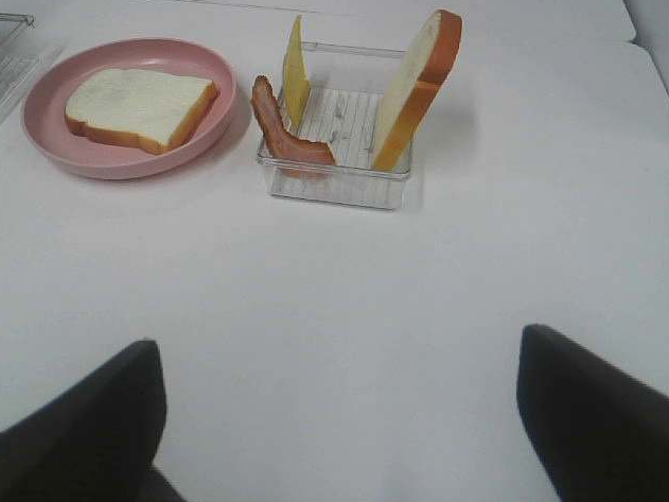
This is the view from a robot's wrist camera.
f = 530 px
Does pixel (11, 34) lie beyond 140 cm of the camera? No
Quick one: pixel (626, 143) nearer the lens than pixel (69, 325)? No
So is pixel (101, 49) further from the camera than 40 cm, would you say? Yes
